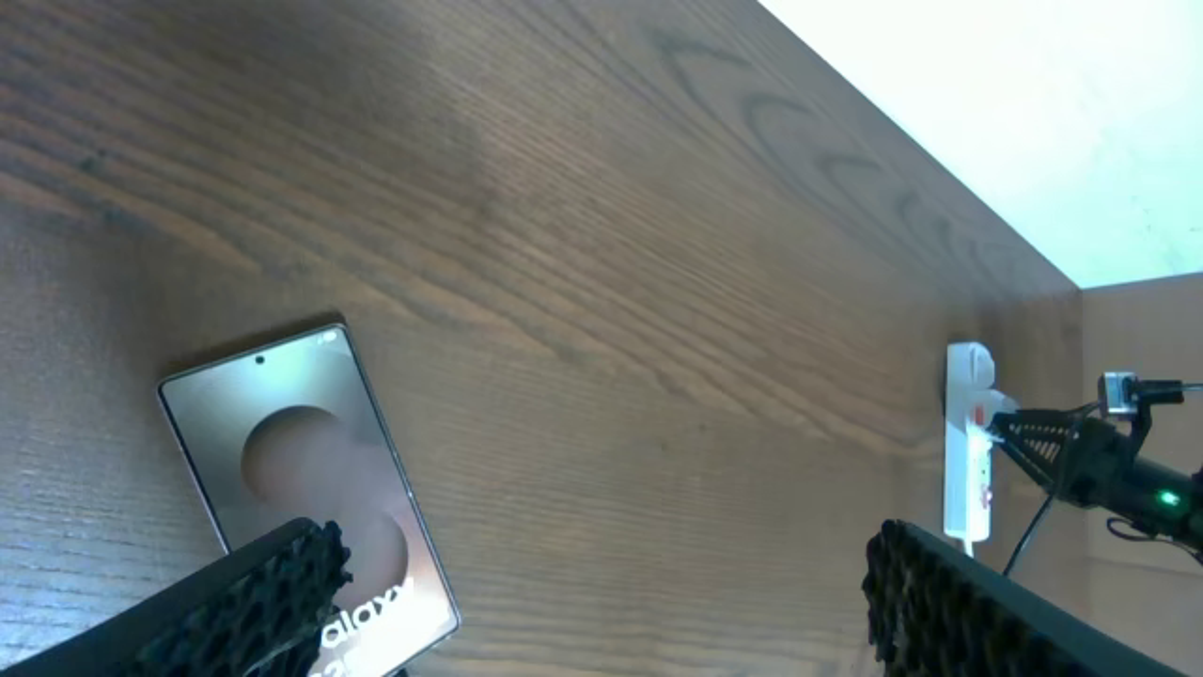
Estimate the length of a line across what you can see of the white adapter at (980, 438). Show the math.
Actual size ≈ 20.8 cm
Edges: (978, 540), (982, 345)
Size in the image = sqrt((982 - 978)^2 + (540 - 345)^2) = 195 px
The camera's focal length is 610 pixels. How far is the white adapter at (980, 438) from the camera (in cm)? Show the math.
Depth = focal length * actual size / size in the image = 610 * 20.8 / 195 = 65.1 cm
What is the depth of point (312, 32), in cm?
30.1
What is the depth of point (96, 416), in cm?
23.6
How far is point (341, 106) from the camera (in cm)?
30.5
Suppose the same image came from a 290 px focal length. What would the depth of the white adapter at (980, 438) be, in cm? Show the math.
Depth = focal length * actual size / size in the image = 290 * 20.8 / 195 = 30.9 cm
